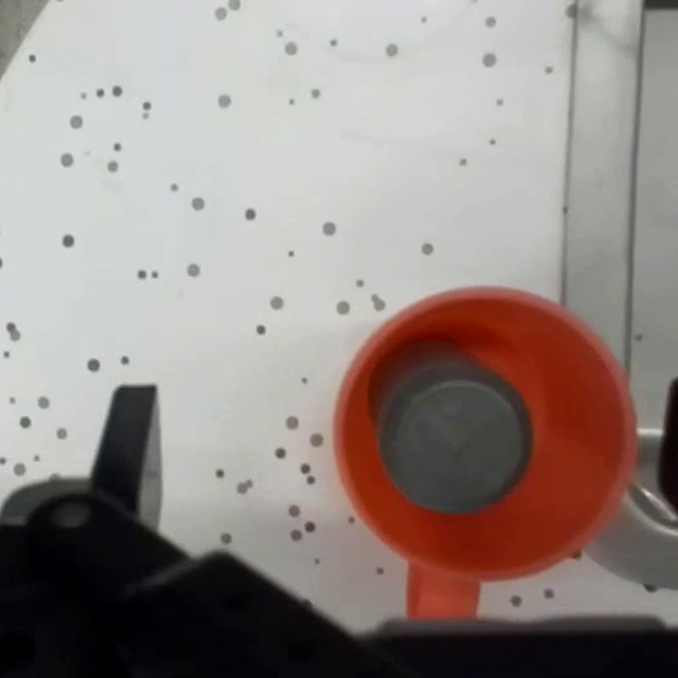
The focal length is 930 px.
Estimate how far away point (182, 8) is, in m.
0.228
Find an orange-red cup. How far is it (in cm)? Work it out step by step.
Location: (583, 449)
Endpoints: (351, 506), (622, 372)
Size in pixels = √((622 - 351)² + (506 - 372)²) = 302 px
Physical size ≈ 5.8 cm
Depth = focal length × physical size / size in pixels = 930 × 5.8 / 302 = 17.9 cm
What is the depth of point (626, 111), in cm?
21.6
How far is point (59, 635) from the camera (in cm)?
10.1
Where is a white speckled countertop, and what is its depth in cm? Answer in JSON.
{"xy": [155, 182], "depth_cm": 23.1}
